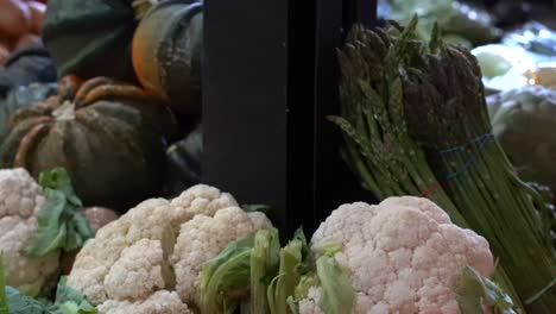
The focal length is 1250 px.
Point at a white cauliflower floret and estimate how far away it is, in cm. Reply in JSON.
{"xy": [158, 249], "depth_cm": 97.5}
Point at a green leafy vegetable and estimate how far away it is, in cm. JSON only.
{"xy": [59, 217], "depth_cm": 107.9}
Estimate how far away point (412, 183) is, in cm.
103.7
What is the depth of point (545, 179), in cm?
133.8
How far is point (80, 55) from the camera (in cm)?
130.1
